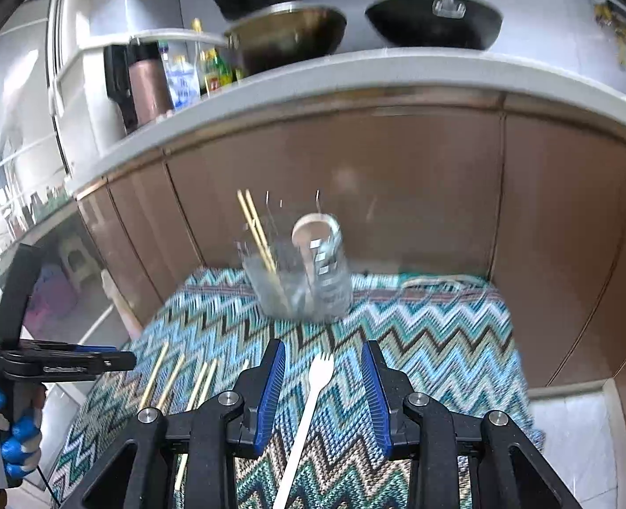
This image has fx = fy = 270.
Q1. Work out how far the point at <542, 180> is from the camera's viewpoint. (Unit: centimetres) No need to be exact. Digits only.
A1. 28

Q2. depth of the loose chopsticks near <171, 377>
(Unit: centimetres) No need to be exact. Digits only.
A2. 34

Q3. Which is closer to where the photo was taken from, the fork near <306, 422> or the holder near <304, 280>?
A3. fork

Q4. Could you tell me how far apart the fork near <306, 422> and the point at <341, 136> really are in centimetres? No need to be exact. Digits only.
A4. 36

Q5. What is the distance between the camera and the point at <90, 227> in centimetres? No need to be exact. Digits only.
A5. 72

